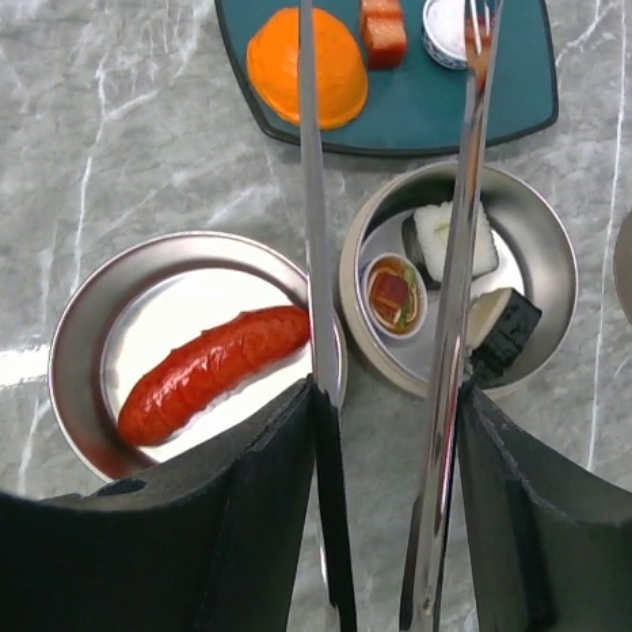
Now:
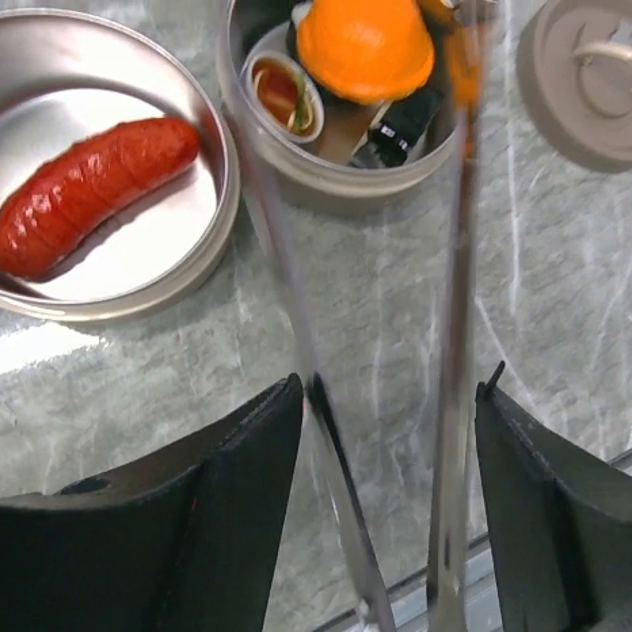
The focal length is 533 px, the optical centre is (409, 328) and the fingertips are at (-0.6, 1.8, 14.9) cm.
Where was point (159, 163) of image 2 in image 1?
[276, 354]
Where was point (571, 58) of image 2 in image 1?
out of view
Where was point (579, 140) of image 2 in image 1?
out of view
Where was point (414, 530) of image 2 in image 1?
out of view
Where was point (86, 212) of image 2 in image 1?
[204, 396]
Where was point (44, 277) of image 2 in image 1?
[158, 445]
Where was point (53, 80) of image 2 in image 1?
[192, 264]
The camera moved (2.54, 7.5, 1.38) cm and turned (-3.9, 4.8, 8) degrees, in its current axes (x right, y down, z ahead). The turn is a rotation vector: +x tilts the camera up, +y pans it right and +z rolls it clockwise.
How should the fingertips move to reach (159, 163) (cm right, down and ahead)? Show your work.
In image 1: (276, 354)
Lens distortion: small
Without the rotation = (276, 354) rotated by (3.9, -4.8, -8) degrees = (230, 340)
Parallax in y = 340 - 163 = 177 px
Pixels from centre = 340 - 328 = 12 px
Depth = (focal length * move down - pixels from centre * move ahead) / parallax = (533 * 7.5 - 12 * 1.38) / 177 = (3997.5 - 16.56) / 177 = 3980.94 / 177 = 22.5 cm
Right of the camera ~ -10.7 cm
Down from the camera ~ -7.1 cm
From the fingertips = (right, down, depth) - fingertips = (-10.7, -7.1, 22.5) - (-0.6, 1.8, 14.9) = (-10.1, -8.9, 7.6) cm
Between the fingers? no
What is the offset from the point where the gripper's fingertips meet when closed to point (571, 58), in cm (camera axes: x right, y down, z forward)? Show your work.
In image 1: out of view, so can't triangulate
Estimated depth ~ 31.9 cm
Right of the camera ~ 9.8 cm
Down from the camera ~ -16.4 cm
From the fingertips = (right, down, depth) - fingertips = (9.8, -16.4, 31.9) - (-0.6, 1.8, 14.9) = (10.4, -18.2, 17.0) cm
Between the fingers? no
